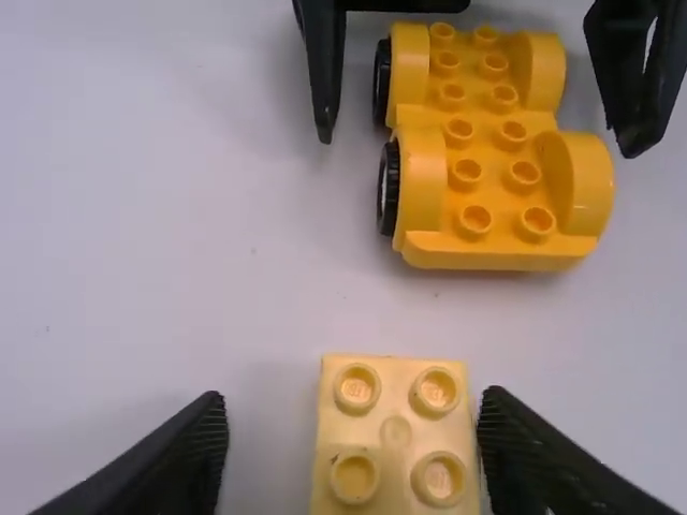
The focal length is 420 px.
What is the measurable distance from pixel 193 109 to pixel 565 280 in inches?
5.49

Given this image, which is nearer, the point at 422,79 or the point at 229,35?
the point at 422,79

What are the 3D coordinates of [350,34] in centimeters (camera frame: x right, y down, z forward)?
(-0.1, -9.8, 18.0)

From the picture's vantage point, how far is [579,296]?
125mm

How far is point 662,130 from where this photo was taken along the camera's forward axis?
0.121 meters

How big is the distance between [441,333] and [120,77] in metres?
0.150

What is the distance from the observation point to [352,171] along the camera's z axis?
14.3 centimetres

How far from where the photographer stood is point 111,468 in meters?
0.061

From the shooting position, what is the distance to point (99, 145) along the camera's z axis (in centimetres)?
14.1

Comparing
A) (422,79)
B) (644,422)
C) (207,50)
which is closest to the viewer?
(644,422)

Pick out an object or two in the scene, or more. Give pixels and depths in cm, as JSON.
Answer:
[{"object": "block", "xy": [396, 432], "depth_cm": 8.3}]

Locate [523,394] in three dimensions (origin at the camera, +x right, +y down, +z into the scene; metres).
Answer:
(0.045, 0.035, 0.110)

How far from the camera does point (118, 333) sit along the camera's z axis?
0.111 m

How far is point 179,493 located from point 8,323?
0.250ft

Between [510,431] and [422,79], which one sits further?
[422,79]

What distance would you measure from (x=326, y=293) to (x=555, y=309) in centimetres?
6.7

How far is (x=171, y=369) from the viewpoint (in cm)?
10.7

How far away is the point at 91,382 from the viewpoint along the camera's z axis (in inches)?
4.09
